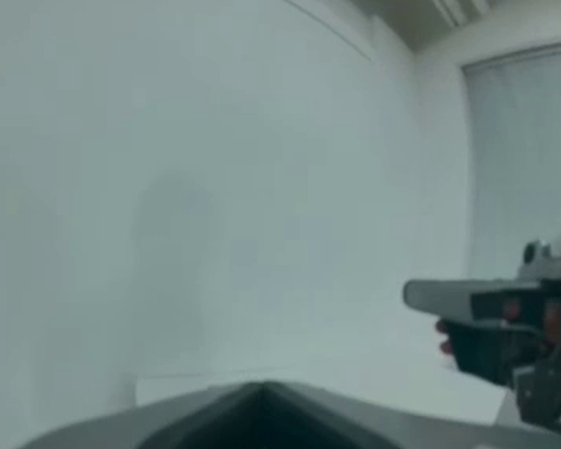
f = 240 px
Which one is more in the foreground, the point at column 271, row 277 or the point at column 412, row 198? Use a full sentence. Comparing the point at column 271, row 277 and the point at column 412, row 198, the smaller distance from the camera belongs to the point at column 271, row 277.
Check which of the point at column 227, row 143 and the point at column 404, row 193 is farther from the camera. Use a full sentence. Checking the point at column 227, row 143 against the point at column 404, row 193, the farther from the camera turns out to be the point at column 404, row 193.
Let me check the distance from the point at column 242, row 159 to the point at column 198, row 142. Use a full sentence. The direct distance between the point at column 242, row 159 and the point at column 198, row 142 works out to 0.130 m.
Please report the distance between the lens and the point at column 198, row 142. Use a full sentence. Measured from the camera, the point at column 198, row 142 is 0.596 m away.
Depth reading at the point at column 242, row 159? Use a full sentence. From the viewpoint of this photo, the point at column 242, row 159 is 0.662 m away.
